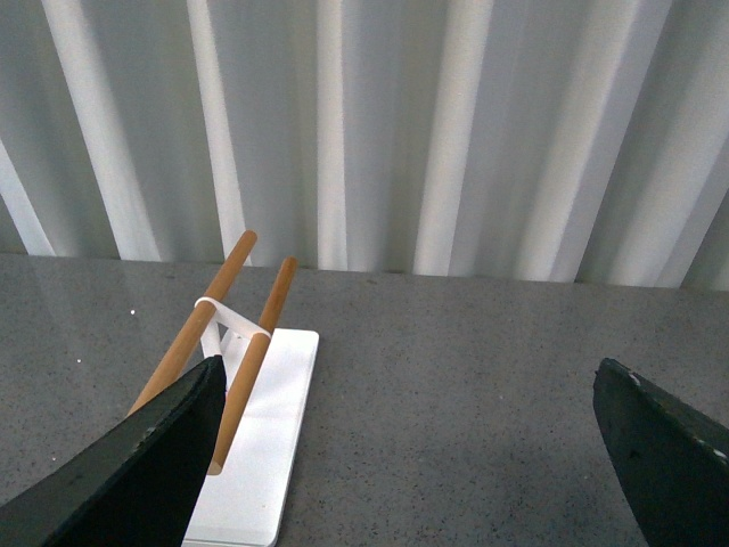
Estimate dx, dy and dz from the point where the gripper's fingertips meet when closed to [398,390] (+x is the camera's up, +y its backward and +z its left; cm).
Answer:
(-9.4, -37.6, -2.7)

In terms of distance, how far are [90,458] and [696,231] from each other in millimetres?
781

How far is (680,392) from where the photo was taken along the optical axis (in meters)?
0.493

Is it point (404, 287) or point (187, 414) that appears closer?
point (187, 414)

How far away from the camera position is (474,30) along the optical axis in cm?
49.8

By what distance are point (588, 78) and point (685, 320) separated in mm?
349

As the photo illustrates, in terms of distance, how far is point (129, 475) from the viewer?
2.59 inches

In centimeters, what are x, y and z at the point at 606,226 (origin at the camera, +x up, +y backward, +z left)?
(8.1, -67.2, -36.1)

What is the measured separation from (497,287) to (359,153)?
278 millimetres

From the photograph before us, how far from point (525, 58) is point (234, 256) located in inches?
16.14

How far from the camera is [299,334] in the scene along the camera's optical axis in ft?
1.792

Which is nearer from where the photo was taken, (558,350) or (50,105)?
(558,350)

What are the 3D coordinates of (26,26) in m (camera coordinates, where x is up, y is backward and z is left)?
(0.306, -0.544, 0.407)

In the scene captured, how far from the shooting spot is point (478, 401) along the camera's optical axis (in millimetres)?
469

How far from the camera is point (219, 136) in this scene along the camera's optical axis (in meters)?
0.568

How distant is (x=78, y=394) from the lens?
457 mm

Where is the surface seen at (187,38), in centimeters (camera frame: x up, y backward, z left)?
(29.0, -53.9, 21.2)

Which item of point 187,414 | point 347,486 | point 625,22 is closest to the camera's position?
point 187,414

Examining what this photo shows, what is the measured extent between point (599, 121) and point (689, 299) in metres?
0.314

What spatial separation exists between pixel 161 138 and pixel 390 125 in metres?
0.311

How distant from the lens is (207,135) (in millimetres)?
579

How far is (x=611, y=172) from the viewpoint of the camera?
1.952ft

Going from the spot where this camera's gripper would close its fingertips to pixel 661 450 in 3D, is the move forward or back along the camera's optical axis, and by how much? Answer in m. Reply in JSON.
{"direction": "back", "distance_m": 0.022}

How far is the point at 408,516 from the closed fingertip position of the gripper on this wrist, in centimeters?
30.9

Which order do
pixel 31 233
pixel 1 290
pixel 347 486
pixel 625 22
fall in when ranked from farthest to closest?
pixel 31 233
pixel 1 290
pixel 625 22
pixel 347 486

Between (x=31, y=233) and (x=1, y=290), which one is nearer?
(x=1, y=290)

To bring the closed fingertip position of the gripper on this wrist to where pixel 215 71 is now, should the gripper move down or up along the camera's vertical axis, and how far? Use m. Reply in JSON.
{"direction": "up", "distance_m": 0.262}
